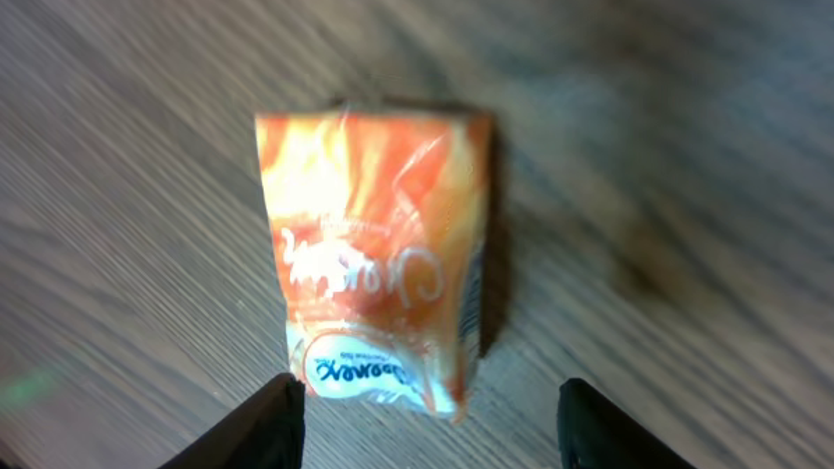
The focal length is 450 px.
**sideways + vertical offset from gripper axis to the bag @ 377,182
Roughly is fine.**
1 centimeter to the left, 4 centimeters up

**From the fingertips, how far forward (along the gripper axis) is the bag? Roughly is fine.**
2 centimeters

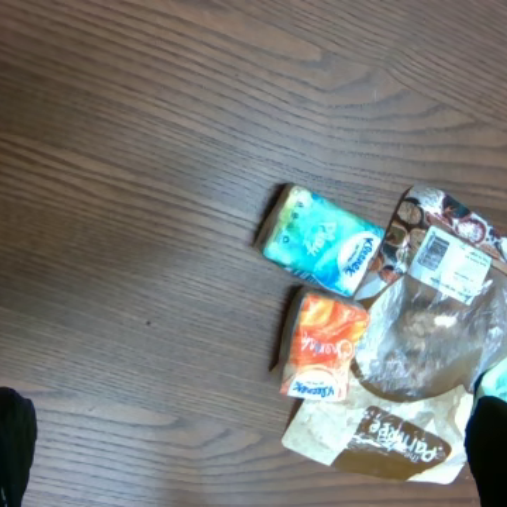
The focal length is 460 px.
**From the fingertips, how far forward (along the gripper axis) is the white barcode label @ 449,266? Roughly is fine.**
22 centimeters

